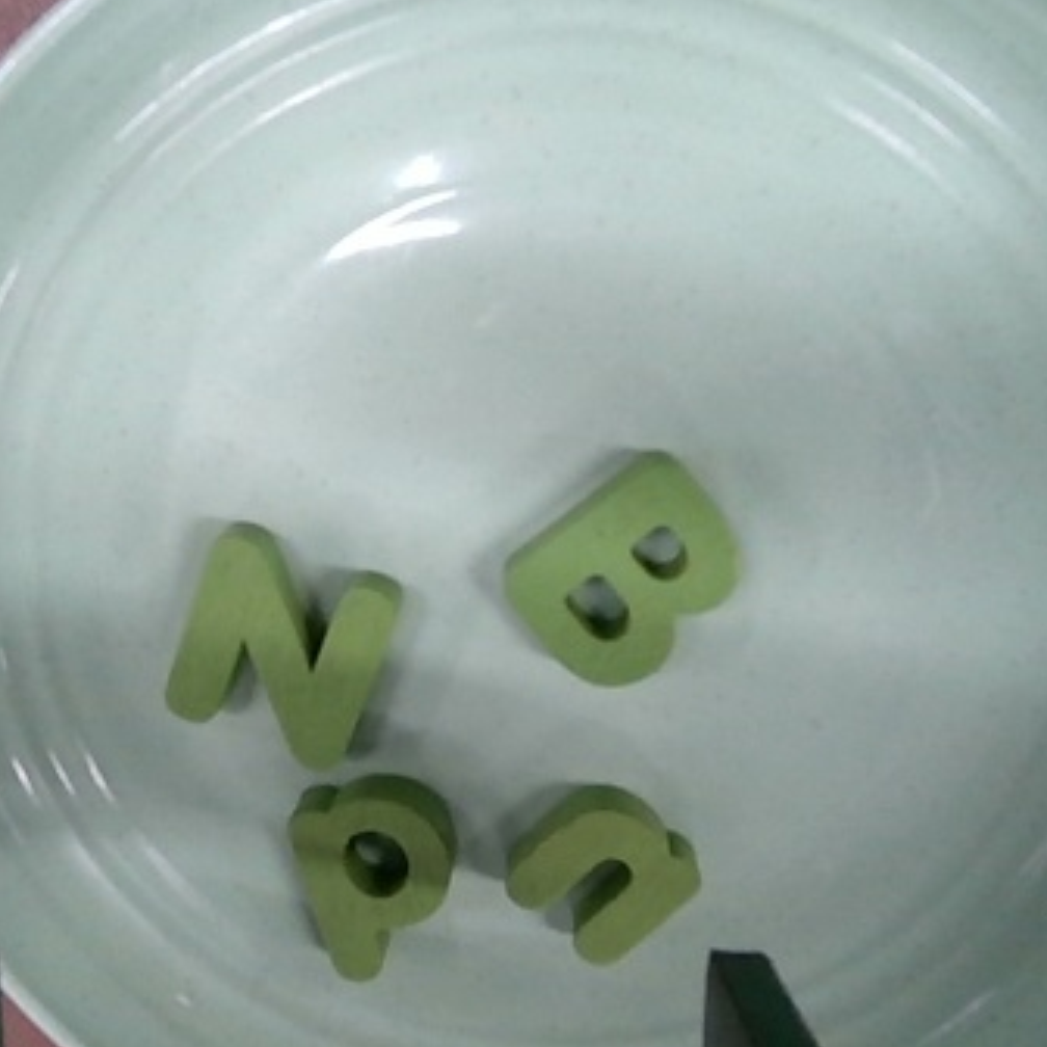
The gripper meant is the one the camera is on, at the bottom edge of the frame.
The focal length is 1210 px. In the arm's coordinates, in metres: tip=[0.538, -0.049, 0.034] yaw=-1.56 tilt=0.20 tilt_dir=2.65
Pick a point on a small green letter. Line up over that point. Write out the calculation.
Small green letter: pixel (372, 842)
Going straight down, the gripper lands at: (379, 907)
Offset right in the picture ≈ -0.001 m
Offset up in the picture ≈ 0.008 m
Picture right, in the arm's axes = (cos(yaw), sin(yaw)) = (cos(-1.56), sin(-1.56)) = (0.011, -1.000)
Picture up, in the arm's axes = (-sin(yaw), cos(yaw)) = (1.000, 0.011)
Move = offset right × picture right + offset up × picture up = -0.001 × (0.011, -1.000) + 0.008 × (1.000, 0.011) = (0.008, 0.001) m
Target = tip + move = (0.538, -0.049) + (0.008, 0.001) = (0.546, -0.048) m
Distance to move = √(0.008² + 0.001²) = 0.008 m
Lined up before the move (within 0.02 m)? 0.008 < 0.02, so yes
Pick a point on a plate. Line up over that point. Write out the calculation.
Plate: pixel (503, 157)
Going straight down, the gripper lands at: (379, 907)
Offset right in the picture ≈ 0.019 m
Offset up in the picture ≈ 0.113 m
Picture right, in the arm's axes = (cos(yaw), sin(yaw)) = (cos(-1.56), sin(-1.56)) = (0.011, -1.000)
Picture up, in the arm's axes = (-sin(yaw), cos(yaw)) = (1.000, 0.011)
Move = offset right × picture right + offset up × picture up = 0.019 × (0.011, -1.000) + 0.113 × (1.000, 0.011) = (0.113, -0.018) m
Target = tip + move = (0.538, -0.049) + (0.113, -0.018) = (0.651, -0.067) m
Distance to move = √(0.113² + (-0.018)²) = 0.114 m
Lined up before the move (within 0.02 m)? 0.114 ≥ 0.02, so no
